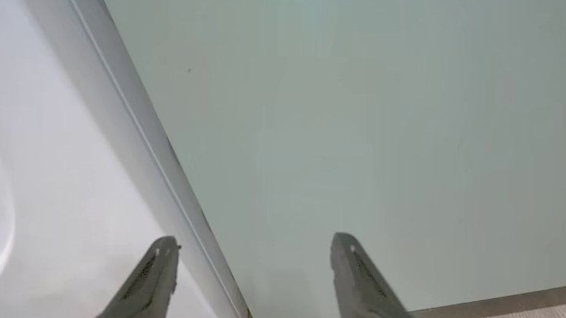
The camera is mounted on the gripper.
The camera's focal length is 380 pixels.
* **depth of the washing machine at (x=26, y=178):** 26.2 centimeters.
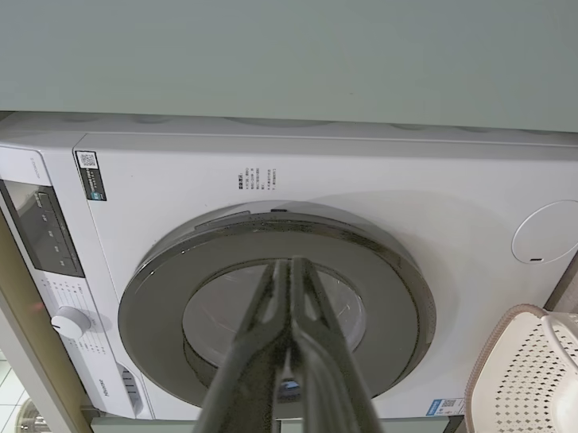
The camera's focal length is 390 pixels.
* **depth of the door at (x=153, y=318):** 59.5 centimeters.
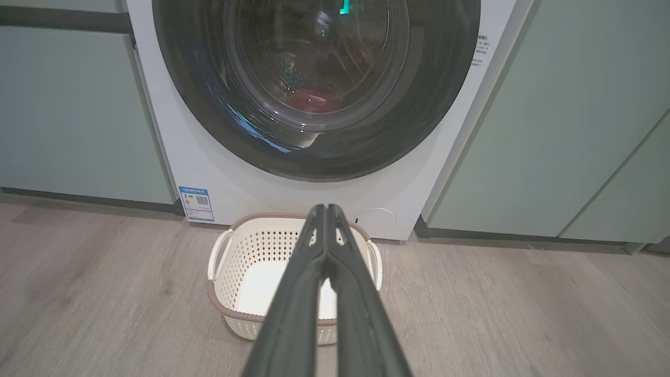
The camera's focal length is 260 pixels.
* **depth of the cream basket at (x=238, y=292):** 55.6 centimeters.
